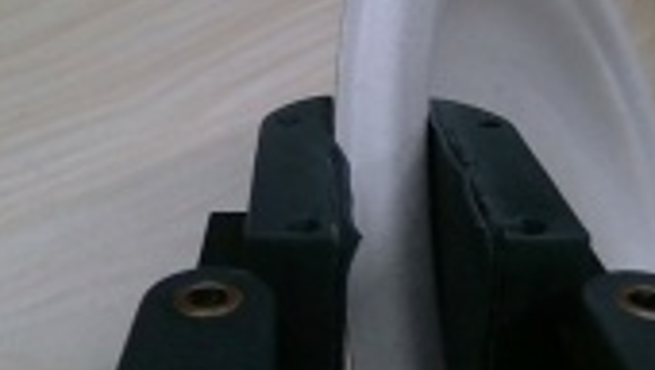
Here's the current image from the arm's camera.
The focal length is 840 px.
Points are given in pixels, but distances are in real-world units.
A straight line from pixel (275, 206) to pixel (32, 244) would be 14.9 cm long.
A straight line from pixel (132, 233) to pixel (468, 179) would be 14.9 cm long.
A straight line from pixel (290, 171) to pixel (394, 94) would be 1.9 cm long.
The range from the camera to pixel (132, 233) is 22.1 cm.
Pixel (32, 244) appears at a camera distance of 21.3 cm.
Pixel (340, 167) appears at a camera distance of 9.3 cm.
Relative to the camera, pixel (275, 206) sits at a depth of 8.3 cm.
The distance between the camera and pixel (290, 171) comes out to 9.0 cm.
